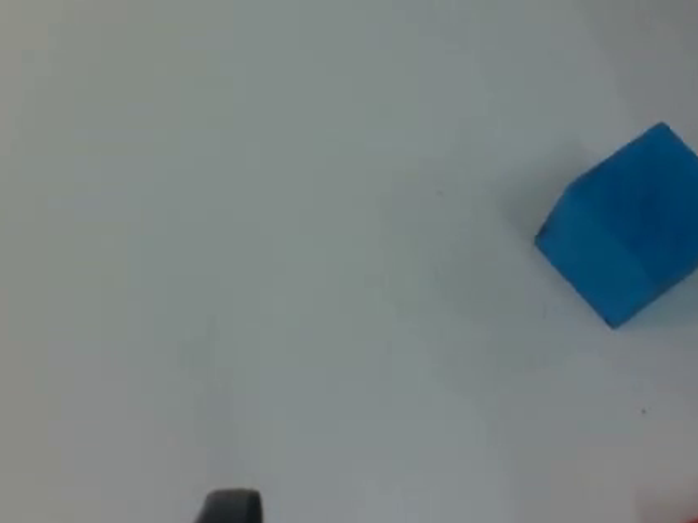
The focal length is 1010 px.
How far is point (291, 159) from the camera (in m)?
0.438
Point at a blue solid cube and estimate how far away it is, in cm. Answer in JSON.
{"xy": [637, 224], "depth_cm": 37.6}
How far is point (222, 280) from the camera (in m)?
0.413
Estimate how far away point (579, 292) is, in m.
0.414
